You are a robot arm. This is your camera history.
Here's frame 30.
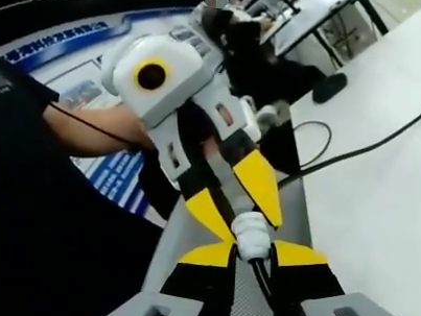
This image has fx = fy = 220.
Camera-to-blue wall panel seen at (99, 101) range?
150.7 centimetres
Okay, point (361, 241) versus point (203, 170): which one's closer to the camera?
Point (203, 170)
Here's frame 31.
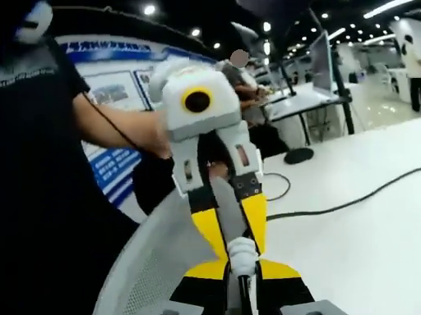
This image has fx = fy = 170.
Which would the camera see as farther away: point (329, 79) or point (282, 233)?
Point (329, 79)
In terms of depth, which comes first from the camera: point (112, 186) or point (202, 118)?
Point (202, 118)
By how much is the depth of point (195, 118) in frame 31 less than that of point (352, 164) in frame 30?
12.4 centimetres
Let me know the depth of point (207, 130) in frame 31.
17.6 centimetres
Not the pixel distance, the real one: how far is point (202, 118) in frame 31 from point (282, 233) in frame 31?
26.3 centimetres
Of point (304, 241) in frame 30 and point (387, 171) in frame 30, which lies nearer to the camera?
Point (387, 171) in frame 30
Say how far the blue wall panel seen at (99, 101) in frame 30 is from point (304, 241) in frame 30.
166.2 centimetres
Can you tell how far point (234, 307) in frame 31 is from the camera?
19.3 centimetres
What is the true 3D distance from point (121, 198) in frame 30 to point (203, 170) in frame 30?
147.2 centimetres
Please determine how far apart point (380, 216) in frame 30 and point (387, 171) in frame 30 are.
6.6 centimetres
